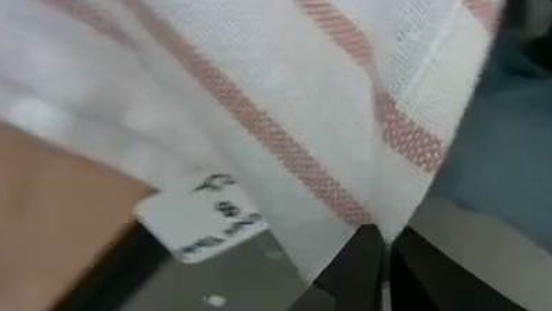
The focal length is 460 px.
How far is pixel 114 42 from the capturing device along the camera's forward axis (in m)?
0.143

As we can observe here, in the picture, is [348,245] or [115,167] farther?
[115,167]

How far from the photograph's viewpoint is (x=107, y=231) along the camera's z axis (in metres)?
0.167

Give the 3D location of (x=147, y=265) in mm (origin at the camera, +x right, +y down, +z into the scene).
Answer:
(-47, 41, 178)

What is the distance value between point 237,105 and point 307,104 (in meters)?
0.022

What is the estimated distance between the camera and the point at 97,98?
0.483 ft

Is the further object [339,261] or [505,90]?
[505,90]

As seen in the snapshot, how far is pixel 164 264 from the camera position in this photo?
17.9cm

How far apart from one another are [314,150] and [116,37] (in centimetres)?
6.7

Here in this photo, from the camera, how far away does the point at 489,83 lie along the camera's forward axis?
420 millimetres

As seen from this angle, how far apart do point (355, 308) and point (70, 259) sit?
0.133 metres

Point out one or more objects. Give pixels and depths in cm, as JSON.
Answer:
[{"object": "small white label", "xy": [194, 224], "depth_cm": 16.7}]

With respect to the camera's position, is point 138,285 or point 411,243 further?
point 138,285

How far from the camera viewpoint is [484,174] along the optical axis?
1.404 ft

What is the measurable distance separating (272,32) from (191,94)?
3.2 centimetres

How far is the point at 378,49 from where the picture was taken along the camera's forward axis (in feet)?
0.440

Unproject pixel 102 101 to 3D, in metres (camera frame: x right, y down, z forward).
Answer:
(-0.052, -0.016, 0.148)

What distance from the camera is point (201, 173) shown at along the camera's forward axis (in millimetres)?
161
